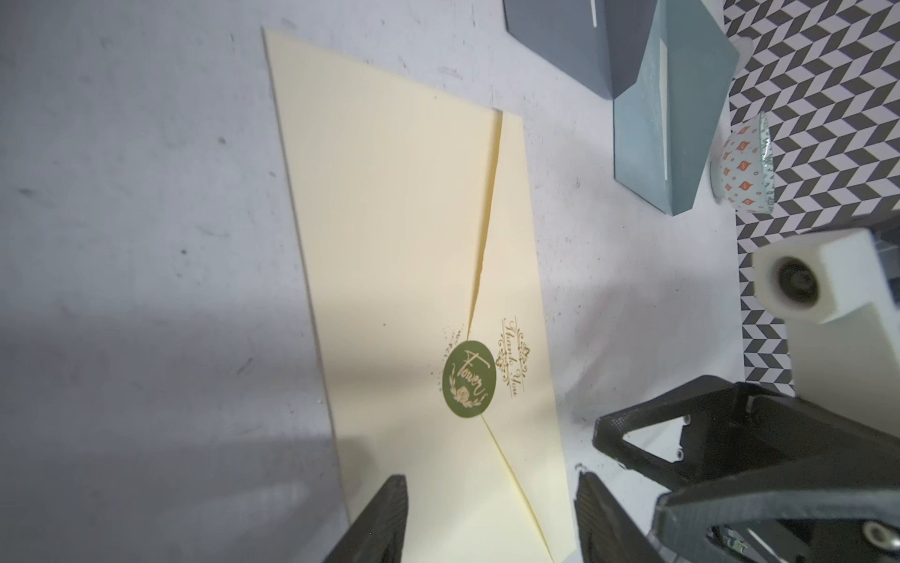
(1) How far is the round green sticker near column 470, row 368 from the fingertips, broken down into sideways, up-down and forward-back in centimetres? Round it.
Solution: The fingertips need to go 0 cm to the left, 0 cm up and 5 cm forward.
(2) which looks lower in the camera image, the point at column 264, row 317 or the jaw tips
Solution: In the camera image, the jaw tips appear lower than the point at column 264, row 317.
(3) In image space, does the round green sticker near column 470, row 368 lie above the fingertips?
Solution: Yes.
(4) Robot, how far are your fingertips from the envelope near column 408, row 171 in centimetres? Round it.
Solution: It measures 10 cm.
